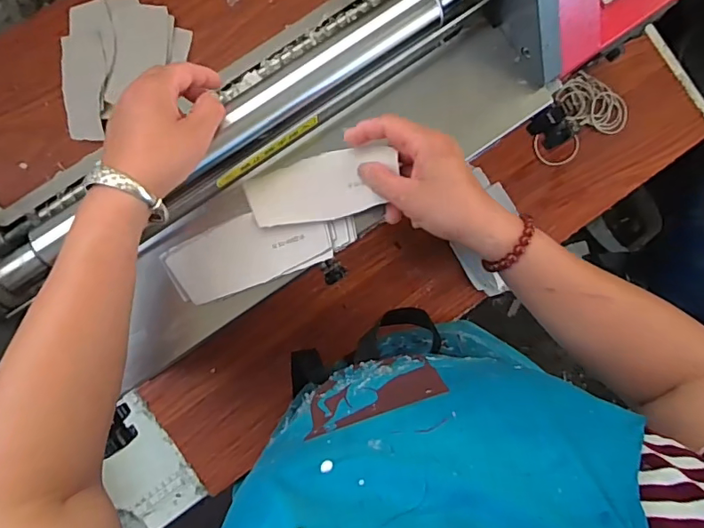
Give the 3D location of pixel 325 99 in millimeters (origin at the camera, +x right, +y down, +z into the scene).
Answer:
(-23, -142, 435)

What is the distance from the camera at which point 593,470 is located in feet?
0.819

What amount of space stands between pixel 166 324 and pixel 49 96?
0.368 metres

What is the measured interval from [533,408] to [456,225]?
0.476 feet

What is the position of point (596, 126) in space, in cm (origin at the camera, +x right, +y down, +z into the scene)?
(32.1, -18.1, 66.5)

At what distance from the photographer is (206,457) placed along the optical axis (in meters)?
0.637

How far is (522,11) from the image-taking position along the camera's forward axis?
42.9 centimetres

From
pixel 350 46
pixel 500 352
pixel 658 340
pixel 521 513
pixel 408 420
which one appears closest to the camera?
pixel 521 513

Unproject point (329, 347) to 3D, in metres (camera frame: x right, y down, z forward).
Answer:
(-0.029, 0.106, 0.648)

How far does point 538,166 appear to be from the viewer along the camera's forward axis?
662 millimetres

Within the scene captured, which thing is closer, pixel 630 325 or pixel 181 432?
pixel 630 325

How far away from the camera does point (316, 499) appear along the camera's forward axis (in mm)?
261

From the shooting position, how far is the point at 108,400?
33.2cm

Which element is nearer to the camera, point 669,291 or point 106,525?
point 106,525

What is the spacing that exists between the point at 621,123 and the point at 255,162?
1.676ft

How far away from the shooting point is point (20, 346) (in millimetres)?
313

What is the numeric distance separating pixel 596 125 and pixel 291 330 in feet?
1.571

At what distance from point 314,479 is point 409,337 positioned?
0.927 ft

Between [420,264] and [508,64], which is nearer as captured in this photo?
[508,64]

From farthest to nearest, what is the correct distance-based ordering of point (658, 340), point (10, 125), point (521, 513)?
1. point (10, 125)
2. point (658, 340)
3. point (521, 513)

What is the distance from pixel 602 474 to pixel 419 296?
16.26 inches

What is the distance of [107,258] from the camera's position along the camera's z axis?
0.323 meters

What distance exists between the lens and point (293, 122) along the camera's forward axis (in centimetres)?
43.0
